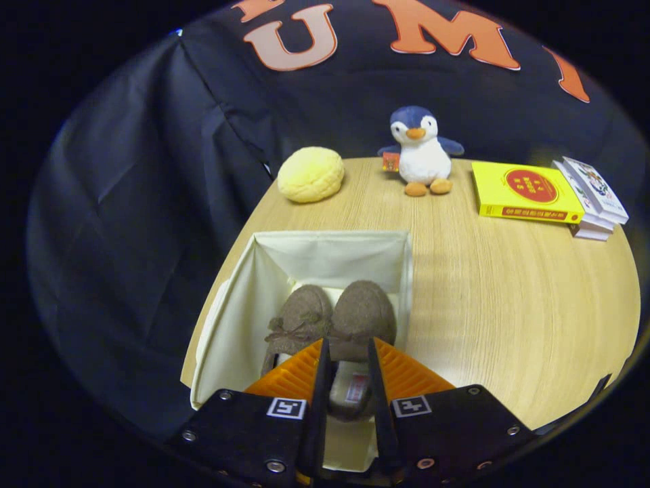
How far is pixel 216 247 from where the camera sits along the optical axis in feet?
3.289

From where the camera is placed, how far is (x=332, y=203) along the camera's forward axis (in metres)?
0.555

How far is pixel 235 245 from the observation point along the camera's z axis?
56.4cm

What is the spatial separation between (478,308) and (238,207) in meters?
1.052

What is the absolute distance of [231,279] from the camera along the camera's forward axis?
0.254 metres

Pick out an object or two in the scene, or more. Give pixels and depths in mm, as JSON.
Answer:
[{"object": "light wood-grain tabletop", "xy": [504, 298], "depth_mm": 270}, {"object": "plush penguin", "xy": [423, 152], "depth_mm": 415}, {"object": "yellow book", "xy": [527, 192], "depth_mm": 321}, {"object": "open cream fabric storage box", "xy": [246, 304], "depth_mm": 270}, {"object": "yellow bun-shaped cushion", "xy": [310, 175], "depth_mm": 494}]

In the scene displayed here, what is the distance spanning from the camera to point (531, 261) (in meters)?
0.284

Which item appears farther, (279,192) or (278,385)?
(279,192)

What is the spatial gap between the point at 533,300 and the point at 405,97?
2.208ft

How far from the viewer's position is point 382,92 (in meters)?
0.506

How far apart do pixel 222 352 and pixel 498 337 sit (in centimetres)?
39.1

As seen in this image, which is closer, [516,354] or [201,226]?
[516,354]

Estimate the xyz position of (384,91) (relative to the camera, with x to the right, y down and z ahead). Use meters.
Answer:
(0.159, -0.532, 0.498)

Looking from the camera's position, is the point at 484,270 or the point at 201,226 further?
the point at 201,226

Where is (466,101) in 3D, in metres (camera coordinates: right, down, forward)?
(0.378, -0.476, 0.402)

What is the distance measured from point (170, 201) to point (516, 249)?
1.113m

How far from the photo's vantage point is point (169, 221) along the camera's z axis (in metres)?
0.735

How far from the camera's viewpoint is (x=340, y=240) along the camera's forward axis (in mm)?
243
